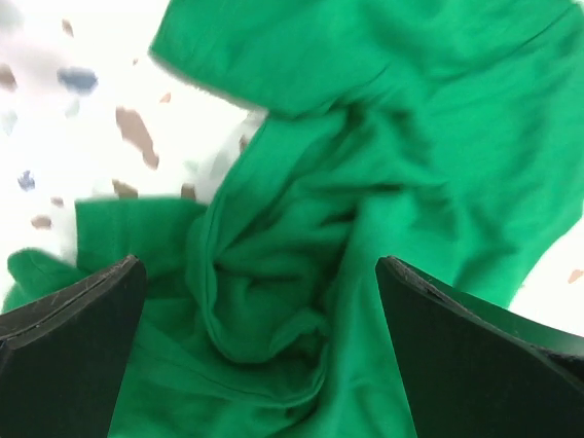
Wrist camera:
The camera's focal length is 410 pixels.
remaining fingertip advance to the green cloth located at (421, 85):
10.0 cm
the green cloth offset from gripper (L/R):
8.1 cm right
